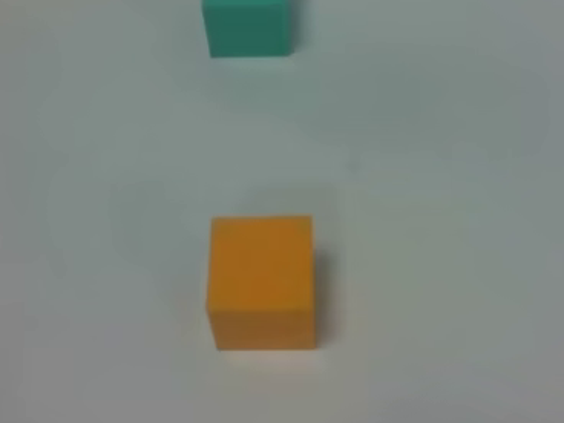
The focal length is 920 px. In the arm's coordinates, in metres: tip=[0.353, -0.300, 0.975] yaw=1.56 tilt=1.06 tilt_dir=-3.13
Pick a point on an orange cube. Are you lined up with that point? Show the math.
Orange cube: pixel (262, 281)
Where the gripper would land, going straight down: below the picture
Offset right in the picture ≈ -0.014 m
Offset up in the picture ≈ 0.123 m
Picture right, in the arm's axes = (cos(yaw), sin(yaw)) = (cos(1.56), sin(1.56)) = (0.011, 1.000)
Picture up, in the arm's axes = (-sin(yaw), cos(yaw)) = (-1.000, 0.011)
Move = offset right * picture right + offset up * picture up = -0.014 * (0.011, 1.000) + 0.123 * (-1.000, 0.011) = (-0.123, -0.013) m
New position = tip + move = (0.353, -0.300) + (-0.123, -0.013) = (0.230, -0.313) m
Distance to move = sqrt((-0.123)^2 + (-0.013)^2) = 0.124 m
Lined up (within 0.02 m)? 0.124 >= 0.02, so no
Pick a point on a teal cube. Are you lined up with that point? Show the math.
Teal cube: pixel (247, 0)
Where the gripper would land, going straight down: below the picture
Offset right in the picture ≈ -0.022 m
Offset up in the picture ≈ 0.274 m
Picture right, in the arm's axes = (cos(yaw), sin(yaw)) = (cos(1.56), sin(1.56)) = (0.011, 1.000)
Picture up, in the arm's axes = (-sin(yaw), cos(yaw)) = (-1.000, 0.011)
Move = offset right * picture right + offset up * picture up = -0.022 * (0.011, 1.000) + 0.274 * (-1.000, 0.011) = (-0.274, -0.019) m
New position = tip + move = (0.353, -0.300) + (-0.274, -0.019) = (0.079, -0.319) m
Distance to move = sqrt((-0.274)^2 + (-0.019)^2) = 0.275 m
Lined up (within 0.02 m)? 0.275 >= 0.02, so no
